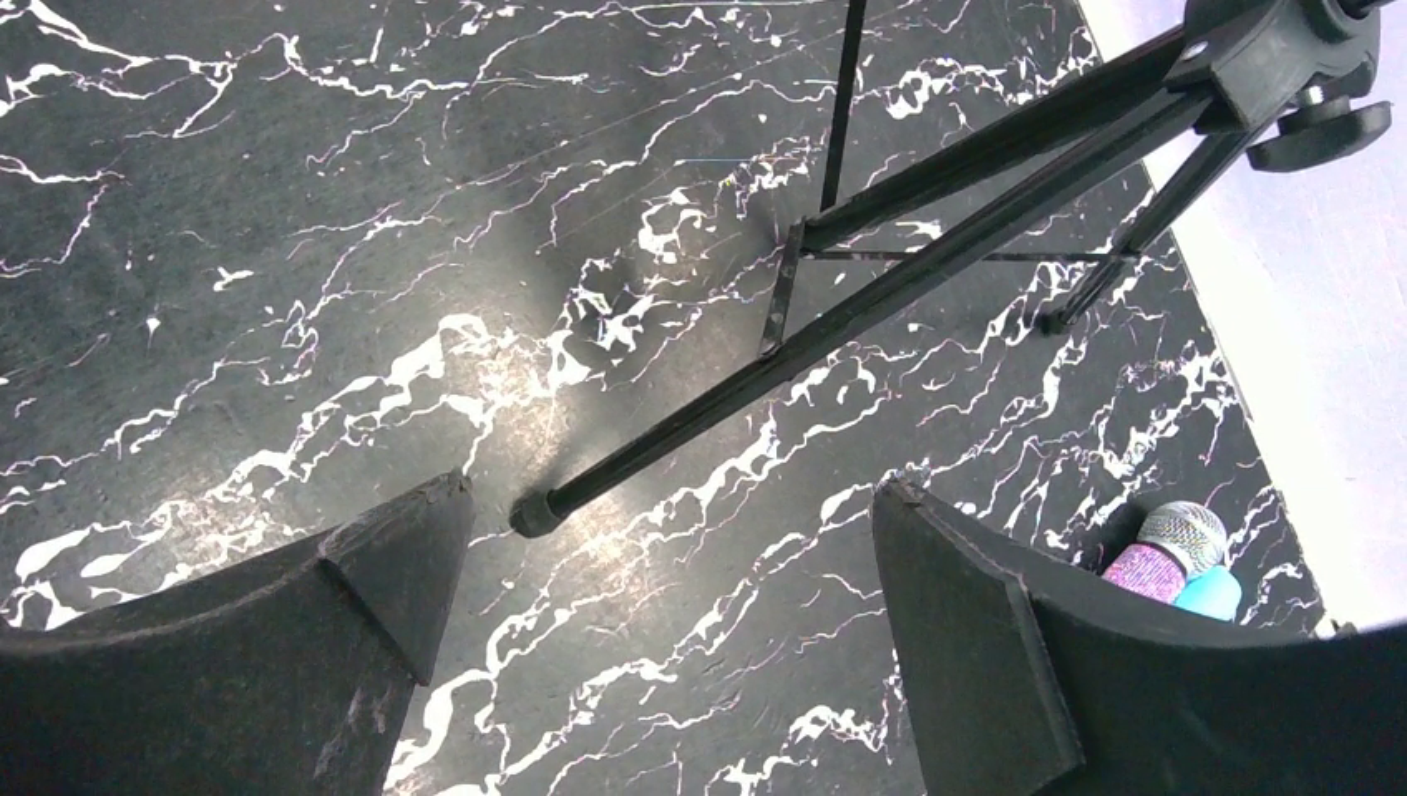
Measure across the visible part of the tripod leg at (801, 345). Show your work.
True size ~ 30.5 cm
Edges: (514, 528), (1202, 92)
Apparent size = sqrt((1202 - 514)**2 + (528 - 92)**2) = 815 px
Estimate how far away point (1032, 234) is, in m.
0.492
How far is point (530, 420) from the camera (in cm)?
35.7
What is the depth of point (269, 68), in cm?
31.8
